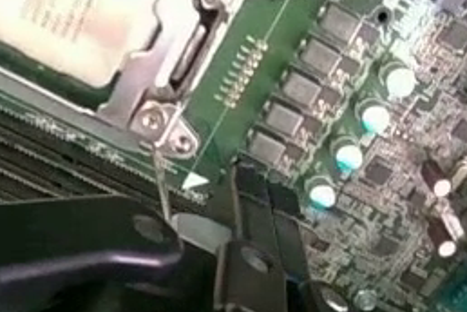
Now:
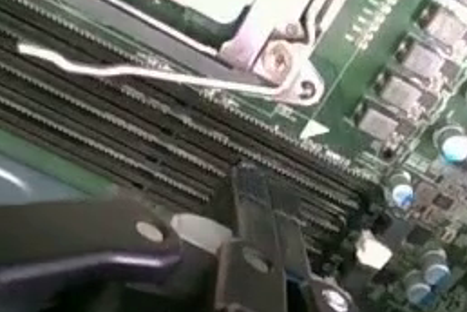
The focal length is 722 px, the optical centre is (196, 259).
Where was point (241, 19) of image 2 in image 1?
[113, 83]
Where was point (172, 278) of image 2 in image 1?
on the gripper
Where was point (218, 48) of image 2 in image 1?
[95, 109]
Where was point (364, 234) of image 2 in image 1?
hidden
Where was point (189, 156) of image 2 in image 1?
hidden
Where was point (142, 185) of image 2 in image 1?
hidden
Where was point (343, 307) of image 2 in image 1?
on the gripper
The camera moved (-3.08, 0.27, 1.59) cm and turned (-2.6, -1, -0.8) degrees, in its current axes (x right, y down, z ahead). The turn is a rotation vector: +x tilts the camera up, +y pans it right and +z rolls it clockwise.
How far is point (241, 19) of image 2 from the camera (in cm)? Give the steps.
In image 1: (113, 83)
Lens distortion: small
Without the rotation = (113, 83) rotated by (2.6, 1, 0.8) degrees = (128, 47)
Disparity in x = 128 - 241 = -113 px
Pixels from centre = 128 - 196 = -68 px
Depth = (focal length · move right - pixels from centre · move ahead) / disparity = (722 · (-3.08) - (-68) · 1.59) / (-113) = (-2223.76 - (-108.12)) / (-113) = -2115.64 / (-113) = 18.7 cm
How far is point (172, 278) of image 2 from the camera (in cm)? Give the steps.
In image 1: it moves with the camera, so can't triangulate
Depth by eye ≈ 11.2 cm
